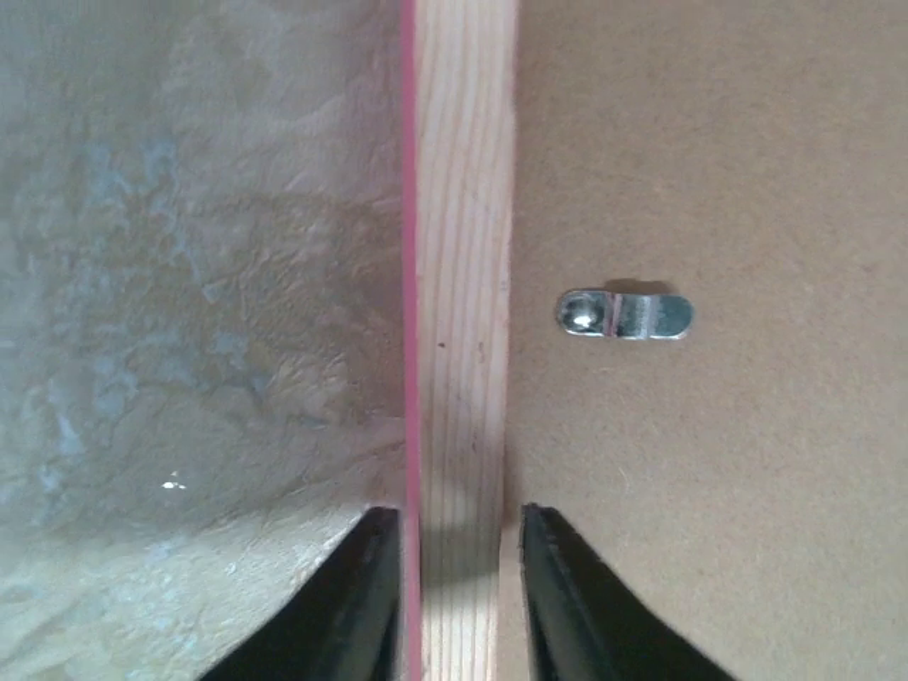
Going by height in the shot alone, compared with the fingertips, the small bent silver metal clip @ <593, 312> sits higher.
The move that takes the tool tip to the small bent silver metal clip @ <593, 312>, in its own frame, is 0.022 m right, 0.035 m up and 0.017 m forward.
